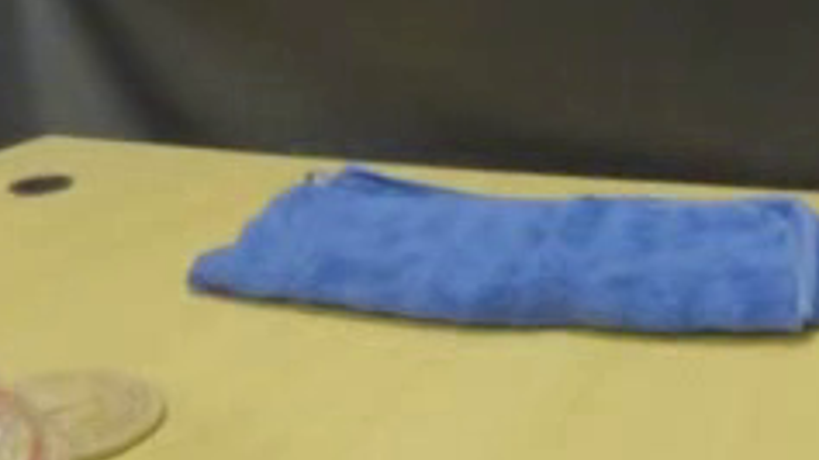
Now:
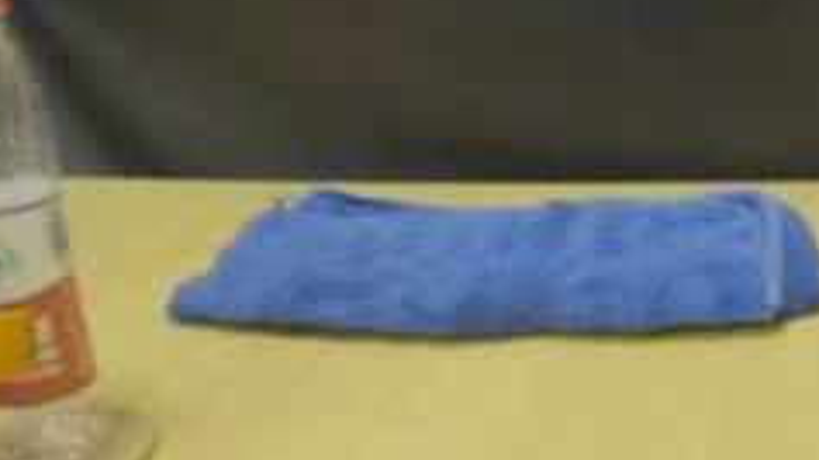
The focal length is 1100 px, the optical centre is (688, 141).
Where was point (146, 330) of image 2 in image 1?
[164, 298]
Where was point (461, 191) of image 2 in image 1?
[494, 179]
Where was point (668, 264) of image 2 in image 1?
[699, 266]
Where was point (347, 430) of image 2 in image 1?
[360, 413]
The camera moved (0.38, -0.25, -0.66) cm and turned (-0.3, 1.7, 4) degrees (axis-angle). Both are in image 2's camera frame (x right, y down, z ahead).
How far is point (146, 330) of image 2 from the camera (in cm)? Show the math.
Same point in image 1: (164, 298)
Lens distortion: too large to triangulate
Depth by eye ≈ 54.5 cm
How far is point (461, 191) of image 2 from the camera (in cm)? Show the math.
Same point in image 1: (494, 179)
Lens distortion: small
Corrected for the turn = (494, 179) rotated by (0.3, -1.7, -4) degrees = (463, 188)
Parallax in y = 188 - 191 = -3 px, too small to triangulate
Depth by eye ≈ 79.3 cm
